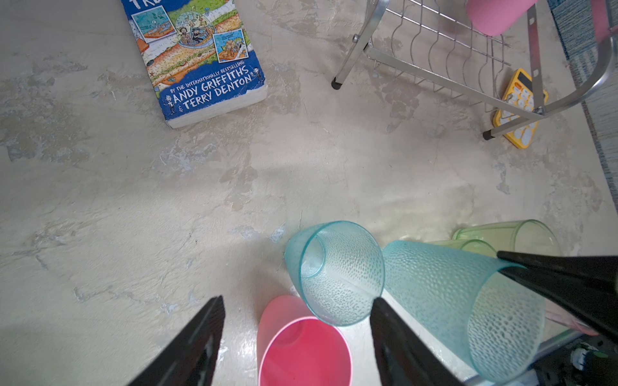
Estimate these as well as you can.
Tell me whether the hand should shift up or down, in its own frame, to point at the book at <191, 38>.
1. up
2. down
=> 1
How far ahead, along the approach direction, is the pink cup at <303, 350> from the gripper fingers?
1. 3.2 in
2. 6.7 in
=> 1
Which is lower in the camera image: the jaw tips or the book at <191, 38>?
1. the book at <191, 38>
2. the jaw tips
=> 2
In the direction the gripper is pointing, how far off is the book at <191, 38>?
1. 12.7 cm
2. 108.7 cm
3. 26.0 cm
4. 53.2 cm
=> 3
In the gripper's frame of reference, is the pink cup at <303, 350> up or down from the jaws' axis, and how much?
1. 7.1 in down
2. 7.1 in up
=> 1
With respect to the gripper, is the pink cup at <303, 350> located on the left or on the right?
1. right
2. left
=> 1
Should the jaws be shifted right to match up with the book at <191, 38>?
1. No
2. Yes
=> 1
